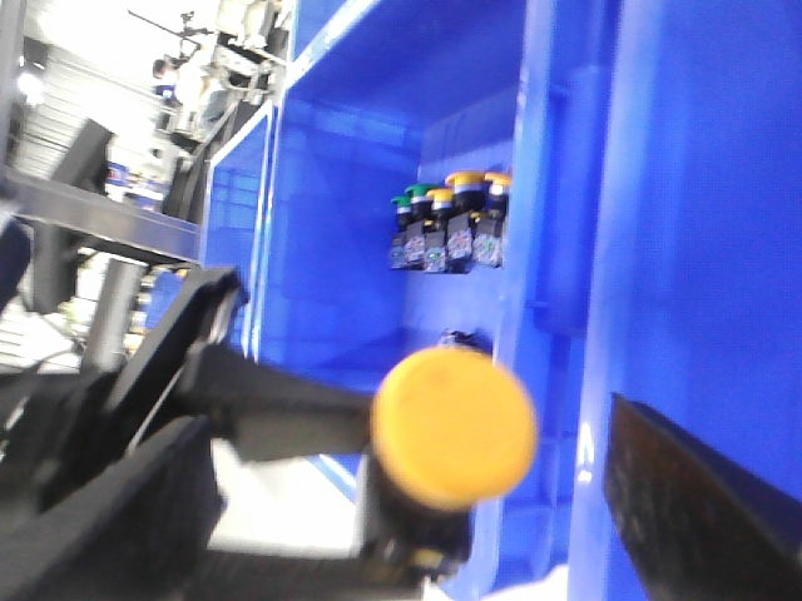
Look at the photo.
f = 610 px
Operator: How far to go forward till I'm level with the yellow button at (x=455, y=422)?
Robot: Approximately 21 millimeters
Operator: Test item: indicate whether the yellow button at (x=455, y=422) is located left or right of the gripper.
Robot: Right
